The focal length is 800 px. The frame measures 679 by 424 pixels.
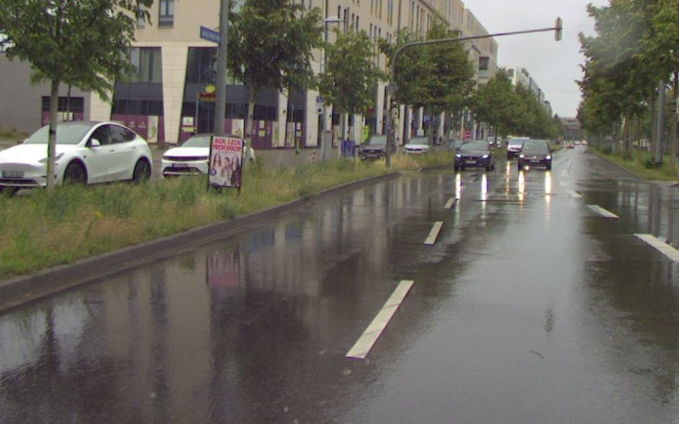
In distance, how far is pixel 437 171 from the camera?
42333mm

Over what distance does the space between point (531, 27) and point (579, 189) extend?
11.2 metres

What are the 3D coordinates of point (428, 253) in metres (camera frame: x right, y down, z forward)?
(1.07, 0.48, 10.13)

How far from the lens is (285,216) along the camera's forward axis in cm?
1658

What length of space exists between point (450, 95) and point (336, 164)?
29884 millimetres

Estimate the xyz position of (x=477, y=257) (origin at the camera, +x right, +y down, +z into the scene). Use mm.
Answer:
(1629, 505, 9972)

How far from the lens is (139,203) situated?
11.8 meters

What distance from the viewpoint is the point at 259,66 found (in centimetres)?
2055

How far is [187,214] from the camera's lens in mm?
11189

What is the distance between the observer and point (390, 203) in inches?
1399

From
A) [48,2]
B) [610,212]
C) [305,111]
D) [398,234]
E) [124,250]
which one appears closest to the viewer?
[124,250]

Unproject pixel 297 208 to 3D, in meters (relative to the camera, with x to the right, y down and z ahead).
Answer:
(-0.84, -0.06, 15.63)

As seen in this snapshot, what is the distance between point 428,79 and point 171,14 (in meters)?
19.8

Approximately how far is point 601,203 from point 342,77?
11.9m

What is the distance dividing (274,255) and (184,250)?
1.33m

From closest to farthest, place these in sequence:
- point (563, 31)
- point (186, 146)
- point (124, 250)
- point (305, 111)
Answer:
point (124, 250)
point (186, 146)
point (563, 31)
point (305, 111)

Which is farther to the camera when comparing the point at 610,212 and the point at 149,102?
the point at 149,102

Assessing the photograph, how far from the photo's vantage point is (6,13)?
1257 centimetres

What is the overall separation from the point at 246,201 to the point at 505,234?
4234 mm

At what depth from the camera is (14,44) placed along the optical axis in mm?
12121

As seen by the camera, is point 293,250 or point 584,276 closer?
point 584,276

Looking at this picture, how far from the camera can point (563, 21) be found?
3306 cm
